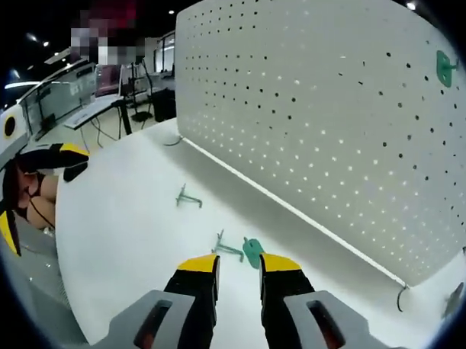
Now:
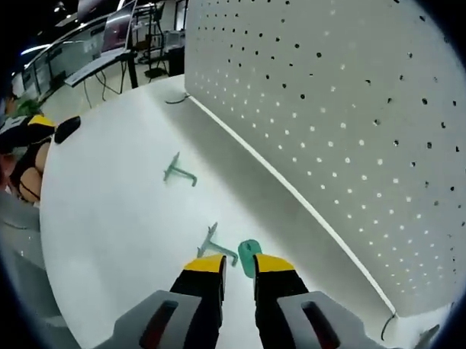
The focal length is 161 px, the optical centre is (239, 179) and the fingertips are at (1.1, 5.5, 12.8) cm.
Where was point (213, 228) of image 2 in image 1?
[221, 234]
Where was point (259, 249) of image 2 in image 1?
[260, 247]
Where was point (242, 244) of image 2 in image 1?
[246, 243]
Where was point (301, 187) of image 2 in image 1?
[296, 203]
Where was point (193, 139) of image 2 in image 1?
[195, 173]
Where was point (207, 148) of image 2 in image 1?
[206, 179]
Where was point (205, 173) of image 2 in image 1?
[209, 198]
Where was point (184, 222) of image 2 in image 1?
[197, 234]
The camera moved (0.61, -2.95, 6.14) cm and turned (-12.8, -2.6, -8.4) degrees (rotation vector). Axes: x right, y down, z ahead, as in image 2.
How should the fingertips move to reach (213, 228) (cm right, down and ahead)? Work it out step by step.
In image 1: (221, 234)
Lens distortion: small
Corrected for the turn = (221, 234) rotated by (12.8, 2.6, 8.4) degrees = (224, 194)
Shift in y = 194 - 228 = -34 px
Pixels from centre = 194 - 179 = 15 px
Depth = (focal length × move down - pixels from centre × move ahead) / shift = (161 × (-2.95) - 15 × 6.14) / (-34) = (-474.95 - 92.1) / (-34) = -567.05 / (-34) = 16.7 cm
Right of the camera ≈ -2.8 cm
Down from the camera ≈ 5.3 cm
From the fingertips = (right, down, depth) - fingertips = (-2.8, 5.3, 16.7) - (1.1, 5.5, 12.8) = (-3.9, -0.2, 3.9) cm
Between the fingers? no
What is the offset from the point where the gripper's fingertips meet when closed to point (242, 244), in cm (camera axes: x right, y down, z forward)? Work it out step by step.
In image 1: (246, 243)
Lens distortion: small
Corrected for the turn = (246, 243) rotated by (12.8, 2.6, 8.4) degrees = (246, 205)
Shift in y = 205 - 244 = -39 px
Pixels from centre = 205 - 179 = 26 px
Depth = (focal length × move down - pixels from centre × move ahead) / shift = (161 × (-2.95) - 26 × 6.14) / (-39) = (-474.95 - 159.64) / (-39) = -634.59 / (-39) = 16.3 cm
Right of the camera ≈ 0.3 cm
Down from the camera ≈ 7.0 cm
From the fingertips = (right, down, depth) - fingertips = (0.3, 7.0, 16.3) - (1.1, 5.5, 12.8) = (-0.8, 1.5, 3.5) cm
Between the fingers? no
